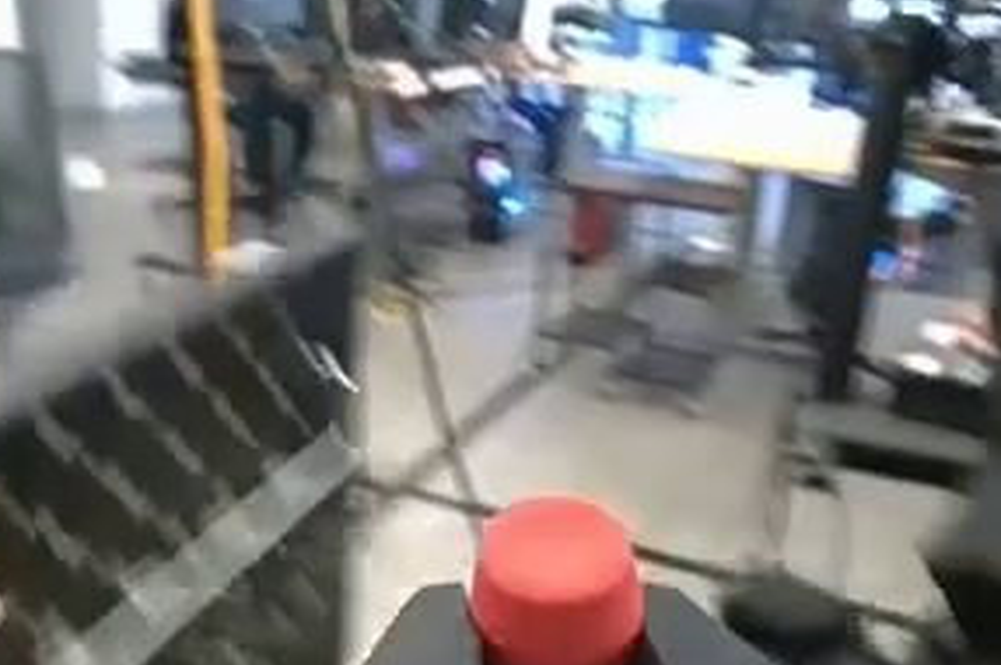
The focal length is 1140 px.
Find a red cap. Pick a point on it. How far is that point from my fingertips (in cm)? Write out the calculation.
Where the fingertips would meet: pixel (569, 644), depth ~ 11.0 cm
Red cap: pixel (561, 572), depth ~ 9.2 cm
Forward = object depth - fingertip depth = 9.2 - 11.0 = -1.8 cm
Right of the fingertips ~ -0.2 cm
Down from the fingertips ~ -0.9 cm
Total distance = sqrt(forward**2 + right**2 + down**2) = sqrt((-1.8)**2 + (-0.2)**2 + (-0.9)**2) = 2.0 cm
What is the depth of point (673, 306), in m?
4.175
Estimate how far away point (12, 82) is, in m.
3.662
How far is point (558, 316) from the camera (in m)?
4.436
